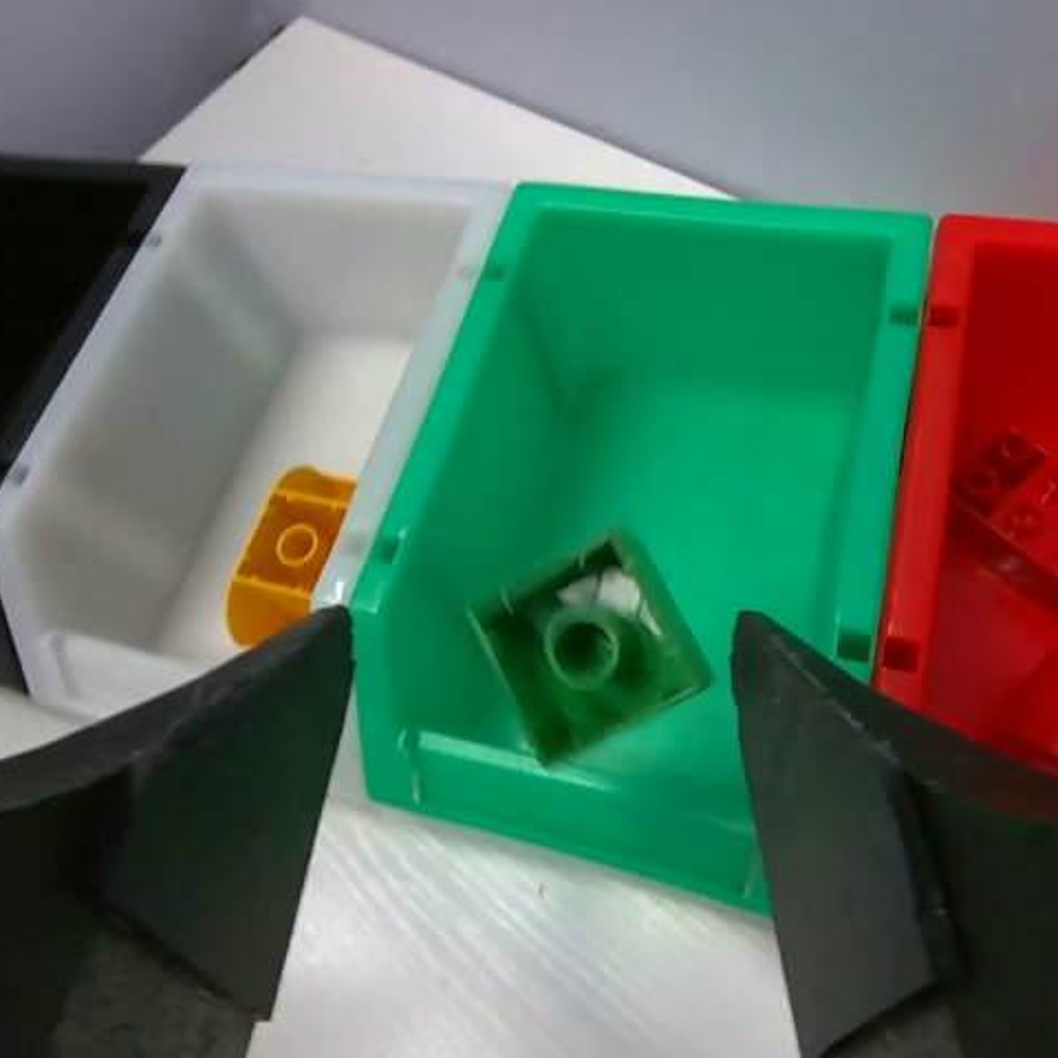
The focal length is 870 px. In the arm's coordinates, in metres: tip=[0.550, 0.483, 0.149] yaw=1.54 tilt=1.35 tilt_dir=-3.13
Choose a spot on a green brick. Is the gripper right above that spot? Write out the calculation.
Green brick: pixel (589, 646)
Where the gripper would land: (630, 770)
Gap right in the image ≈ 0.007 m (measured parallel to the ground, though from here the point appears left of the landing spot)
Gap up in the image ≈ 0.000 m
Image right, in the arm's axes = (cos(yaw), sin(yaw)) = (cos(1.54), sin(1.54)) = (0.031, 1.000)
Image up, in the arm's axes = (-sin(yaw), cos(yaw)) = (-1.000, 0.031)
Move = gap right × image right + gap up × image up = 0.007 × (0.031, 1.000) + 0.000 × (-1.000, 0.031) = (0.000, 0.007) m
New position = tip + move = (0.550, 0.483) + (0.000, 0.007) = (0.550, 0.490) m
Distance to move = √(0.000² + 0.007²) = 0.007 m
Lined up (within 0.02 m)? 0.007 < 0.02, so yes
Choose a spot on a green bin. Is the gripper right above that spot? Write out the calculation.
Green bin: pixel (728, 287)
Where the gripper would land: (630, 770)
Gap right in the image ≈ 0.040 m
Gap up in the image ≈ 0.131 m
Image right, in the arm's axes = (cos(yaw), sin(yaw)) = (cos(1.54), sin(1.54)) = (0.031, 1.000)
Image up, in the arm's axes = (-sin(yaw), cos(yaw)) = (-1.000, 0.031)
Move = gap right × image right + gap up × image up = 0.040 × (0.031, 1.000) + 0.131 × (-1.000, 0.031) = (-0.130, 0.044) m
New position = tip + move = (0.550, 0.483) + (-0.130, 0.044) = (0.420, 0.527) m
Distance to move = √((-0.130)² + 0.044²) = 0.137 m
Lined up (within 0.02 m)? 0.137 ≥ 0.02, so no
